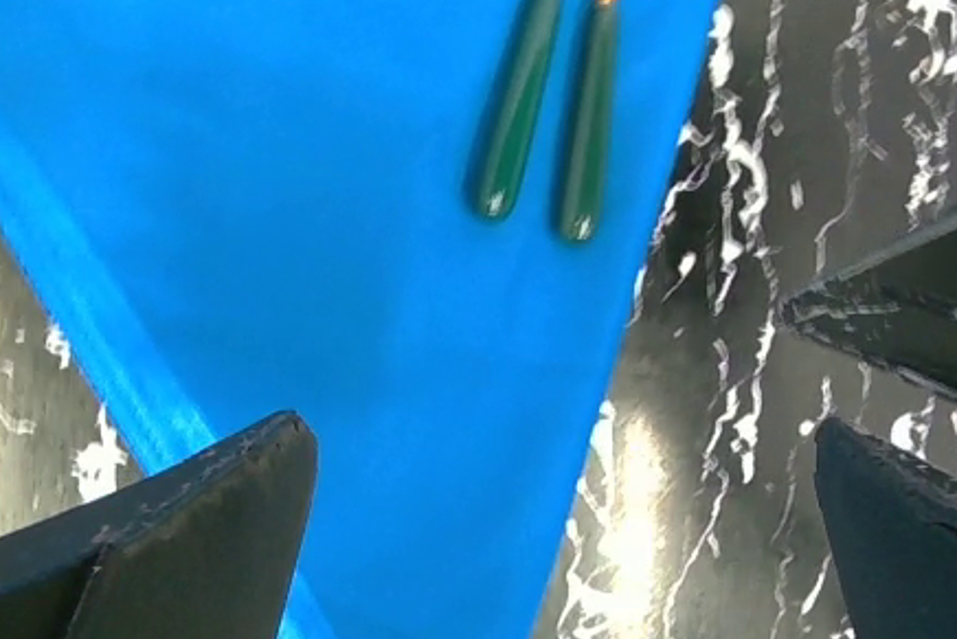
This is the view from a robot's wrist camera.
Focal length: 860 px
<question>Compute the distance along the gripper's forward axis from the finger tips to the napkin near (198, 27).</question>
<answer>0.139 m</answer>
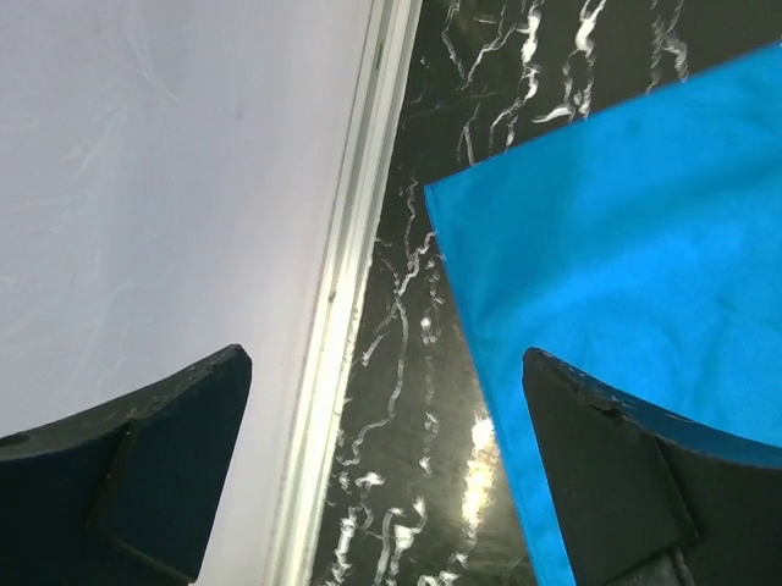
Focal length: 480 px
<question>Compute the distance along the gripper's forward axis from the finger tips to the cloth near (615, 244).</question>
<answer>0.132 m</answer>
